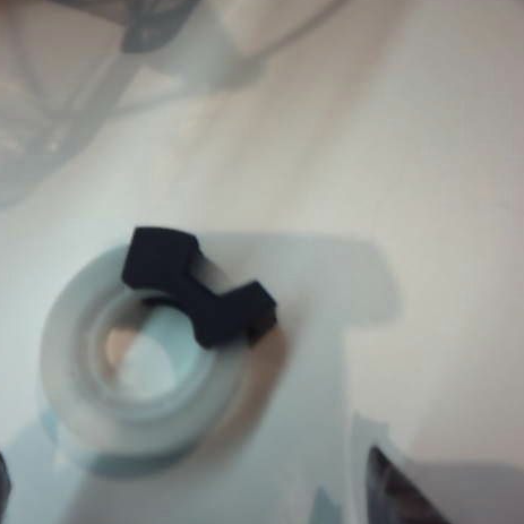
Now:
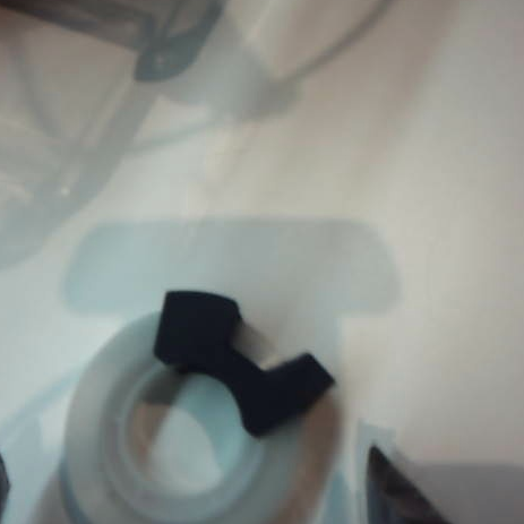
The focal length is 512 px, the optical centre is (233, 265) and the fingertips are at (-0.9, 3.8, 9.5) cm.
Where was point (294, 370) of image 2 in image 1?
[241, 293]
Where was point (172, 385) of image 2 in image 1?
[140, 314]
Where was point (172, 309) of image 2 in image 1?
[139, 241]
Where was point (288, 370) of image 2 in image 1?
[236, 293]
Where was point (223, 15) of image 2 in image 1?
out of view
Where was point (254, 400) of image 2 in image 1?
[206, 318]
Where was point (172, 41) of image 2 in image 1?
[158, 17]
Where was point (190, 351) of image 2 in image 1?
[154, 277]
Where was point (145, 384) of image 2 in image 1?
[114, 309]
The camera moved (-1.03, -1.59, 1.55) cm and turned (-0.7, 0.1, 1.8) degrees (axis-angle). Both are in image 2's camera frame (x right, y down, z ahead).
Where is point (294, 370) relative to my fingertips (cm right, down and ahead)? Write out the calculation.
In image 1: (241, 293)
Lens distortion: small
Without the rotation = (241, 293) rotated by (0.7, -0.1, -1.8) degrees = (241, 286)
Shift in y = 286 - 370 = -84 px
Pixels from centre = 286 - 265 = 21 px
Depth = (focal length * move down - pixels from centre * move ahead) / shift = (512 * (-1.59) - 21 * 1.55) / (-84) = (-814.08 - 32.55) / (-84) = -846.63 / (-84) = 10.1 cm
Right of the camera = (x - centre x) * depth / focal length = (294 - 233) * 10.1 / 512 = 1.2 cm
Down from the camera = (y - centre y) * depth / focal length = (370 - 265) * 10.1 / 512 = 2.1 cm
From the fingertips = (right, down, depth) - fingertips = (1.2, 2.1, 10.1) - (-0.9, 3.8, 9.5) = (2.1, -1.7, 0.6) cm
Between the fingers? maybe
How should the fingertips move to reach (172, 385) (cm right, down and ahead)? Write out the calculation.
In image 1: (140, 314)
Lens distortion: small
Without the rotation = (140, 314) rotated by (0.7, -0.1, -1.8) degrees = (141, 311)
Shift in y = 311 - 385 = -74 px
Pixels from centre = 311 - 265 = 46 px
Depth = (focal length * move down - pixels from centre * move ahead) / shift = (512 * (-1.59) - 46 * 1.55) / (-74) = (-814.08 - 71.3) / (-74) = -885.38 / (-74) = 12.0 cm
Right of the camera = (x - centre x) * depth / focal length = (172 - 233) * 12.0 / 512 = -1.4 cm
Down from the camera = (y - centre y) * depth / focal length = (385 - 265) * 12.0 / 512 = 2.8 cm
From the fingertips = (right, down, depth) - fingertips = (-1.4, 2.8, 12.0) - (-0.9, 3.8, 9.5) = (-0.5, -1.0, 2.5) cm
Between the fingers? no
